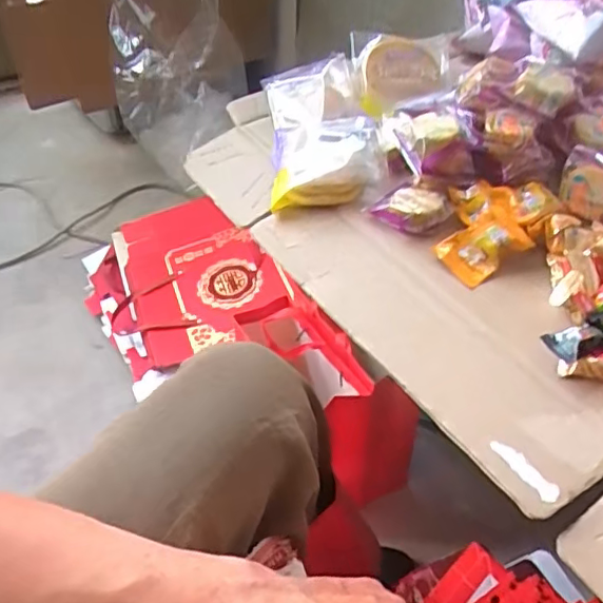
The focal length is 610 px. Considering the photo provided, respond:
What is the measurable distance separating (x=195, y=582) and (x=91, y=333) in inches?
32.71

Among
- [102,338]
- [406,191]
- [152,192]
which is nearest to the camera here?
[406,191]

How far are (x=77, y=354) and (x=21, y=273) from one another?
237 millimetres

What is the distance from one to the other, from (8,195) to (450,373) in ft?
3.967

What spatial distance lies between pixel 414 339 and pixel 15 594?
0.278 meters

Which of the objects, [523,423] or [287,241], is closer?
[523,423]

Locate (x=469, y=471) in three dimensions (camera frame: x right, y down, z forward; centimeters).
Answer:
(23.7, 24.0, 85.6)

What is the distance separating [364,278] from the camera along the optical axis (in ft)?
1.527

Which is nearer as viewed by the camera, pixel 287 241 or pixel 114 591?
pixel 114 591

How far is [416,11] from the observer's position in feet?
3.683

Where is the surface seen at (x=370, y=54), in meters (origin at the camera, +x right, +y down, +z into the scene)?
(0.069, -0.248, 0.616)

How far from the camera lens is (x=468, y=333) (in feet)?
1.370

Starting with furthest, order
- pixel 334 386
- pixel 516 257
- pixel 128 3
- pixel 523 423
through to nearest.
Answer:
1. pixel 128 3
2. pixel 334 386
3. pixel 516 257
4. pixel 523 423

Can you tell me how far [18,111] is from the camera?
4.939ft

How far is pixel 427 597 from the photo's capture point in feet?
1.885

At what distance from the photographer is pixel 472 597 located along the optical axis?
0.565 meters

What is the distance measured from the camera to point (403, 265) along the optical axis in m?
0.464

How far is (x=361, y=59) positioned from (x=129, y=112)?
85.1 cm

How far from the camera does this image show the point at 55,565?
0.262m

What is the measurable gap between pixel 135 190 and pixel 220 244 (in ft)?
1.310

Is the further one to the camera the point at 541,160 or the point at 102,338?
the point at 102,338

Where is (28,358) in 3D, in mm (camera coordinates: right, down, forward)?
(-464, 98, 1027)

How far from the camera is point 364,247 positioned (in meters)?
0.484
